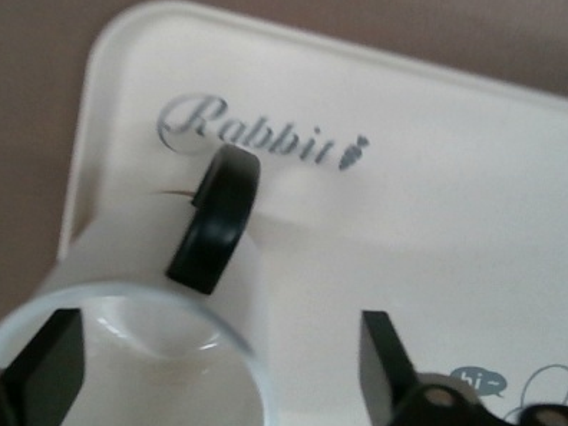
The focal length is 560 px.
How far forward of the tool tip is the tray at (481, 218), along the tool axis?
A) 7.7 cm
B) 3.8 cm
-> A
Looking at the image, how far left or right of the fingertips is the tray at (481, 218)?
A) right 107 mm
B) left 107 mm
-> A
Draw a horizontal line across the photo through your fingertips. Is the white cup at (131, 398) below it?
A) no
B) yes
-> B
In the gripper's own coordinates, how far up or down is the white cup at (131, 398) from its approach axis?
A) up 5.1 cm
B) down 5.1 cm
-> B
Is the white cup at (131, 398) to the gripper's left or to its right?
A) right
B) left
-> B
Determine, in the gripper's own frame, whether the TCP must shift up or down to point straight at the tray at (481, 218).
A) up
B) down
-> A
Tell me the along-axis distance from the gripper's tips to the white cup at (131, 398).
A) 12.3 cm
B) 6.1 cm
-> B
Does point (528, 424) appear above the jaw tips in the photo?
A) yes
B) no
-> B
